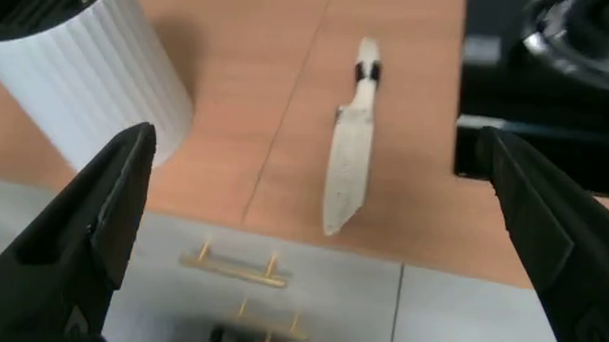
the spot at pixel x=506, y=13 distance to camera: 51.1 centimeters
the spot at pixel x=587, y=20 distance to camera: 47.6 centimeters
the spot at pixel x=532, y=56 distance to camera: 47.0 centimeters
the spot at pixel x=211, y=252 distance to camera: 57.6 centimeters
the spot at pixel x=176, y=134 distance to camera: 46.6 centimeters
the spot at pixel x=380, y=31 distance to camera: 53.1 centimeters
